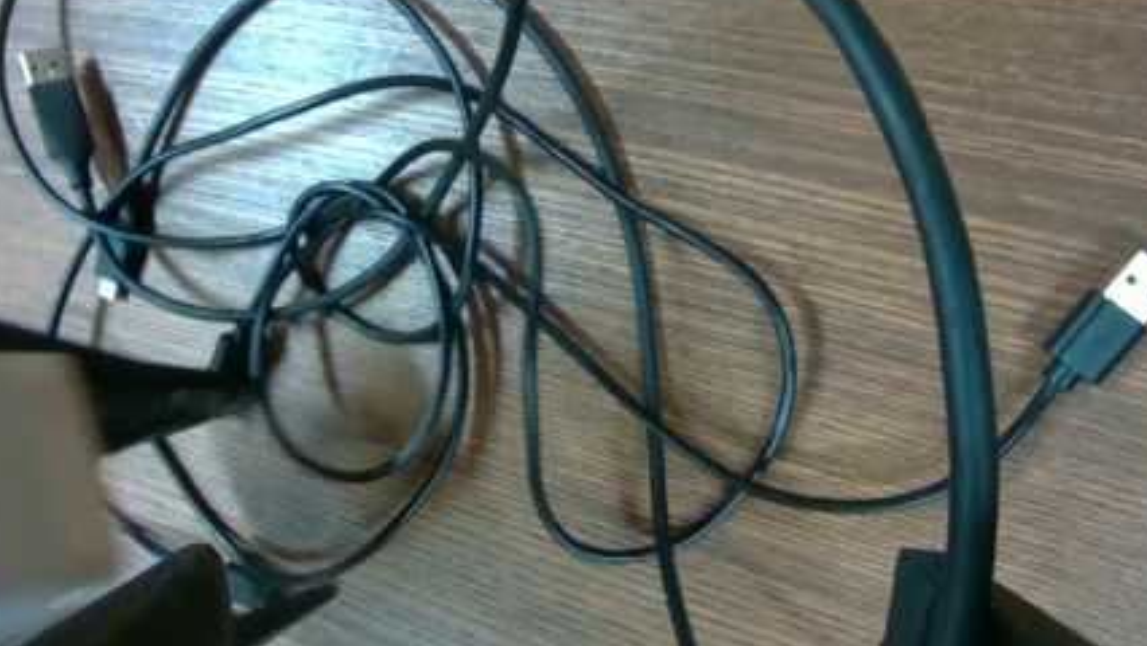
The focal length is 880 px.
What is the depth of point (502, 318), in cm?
24.5
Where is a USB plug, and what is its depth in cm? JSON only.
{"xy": [1099, 332], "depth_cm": 19.0}
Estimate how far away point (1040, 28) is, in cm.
20.1
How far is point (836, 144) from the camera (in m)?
0.216
